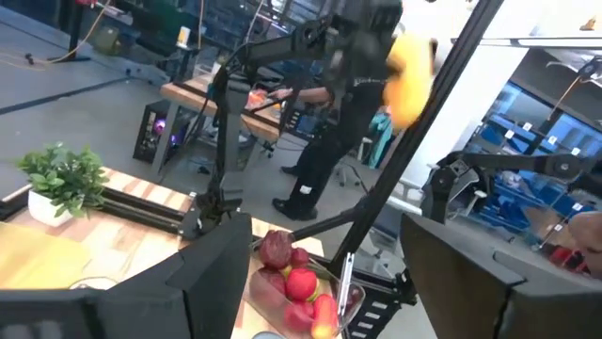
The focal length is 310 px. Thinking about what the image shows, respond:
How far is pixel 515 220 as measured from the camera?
4.415 m

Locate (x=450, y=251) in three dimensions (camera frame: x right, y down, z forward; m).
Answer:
(0.037, 0.020, 0.077)

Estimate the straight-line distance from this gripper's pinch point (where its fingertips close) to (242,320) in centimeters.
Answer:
58.7

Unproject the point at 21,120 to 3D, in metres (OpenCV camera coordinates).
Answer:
(-2.215, -0.412, 2.367)

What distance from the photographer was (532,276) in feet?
0.203

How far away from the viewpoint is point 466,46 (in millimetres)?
614

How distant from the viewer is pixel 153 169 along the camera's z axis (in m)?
2.274

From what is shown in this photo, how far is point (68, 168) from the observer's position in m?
0.585

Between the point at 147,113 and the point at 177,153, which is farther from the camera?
the point at 177,153

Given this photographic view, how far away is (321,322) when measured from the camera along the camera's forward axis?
626mm

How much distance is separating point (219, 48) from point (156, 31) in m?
0.826

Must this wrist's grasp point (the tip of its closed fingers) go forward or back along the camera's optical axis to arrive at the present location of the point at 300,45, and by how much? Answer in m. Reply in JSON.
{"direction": "forward", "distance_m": 0.448}

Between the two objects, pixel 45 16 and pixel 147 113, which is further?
pixel 45 16

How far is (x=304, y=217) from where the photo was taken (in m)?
2.873

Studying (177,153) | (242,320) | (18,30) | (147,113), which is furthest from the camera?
(18,30)

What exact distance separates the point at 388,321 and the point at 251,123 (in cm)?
139.0

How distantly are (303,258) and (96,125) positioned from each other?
288.4cm

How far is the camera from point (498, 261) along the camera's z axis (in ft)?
0.226

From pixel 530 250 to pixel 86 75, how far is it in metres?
6.531

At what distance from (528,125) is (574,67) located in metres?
0.901

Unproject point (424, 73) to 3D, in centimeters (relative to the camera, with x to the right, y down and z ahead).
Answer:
(15.3, -12.4, 38.1)

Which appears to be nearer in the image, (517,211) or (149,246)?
(149,246)

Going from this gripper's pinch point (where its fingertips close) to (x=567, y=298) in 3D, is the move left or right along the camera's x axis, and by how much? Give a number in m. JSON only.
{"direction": "right", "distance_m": 0.032}

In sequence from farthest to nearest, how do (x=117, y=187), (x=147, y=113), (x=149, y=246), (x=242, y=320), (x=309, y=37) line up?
(x=147, y=113) > (x=117, y=187) > (x=149, y=246) > (x=242, y=320) > (x=309, y=37)

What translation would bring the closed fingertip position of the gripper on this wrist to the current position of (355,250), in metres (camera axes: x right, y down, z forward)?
(0.128, 0.186, 0.695)

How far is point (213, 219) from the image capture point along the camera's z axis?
2.445 ft
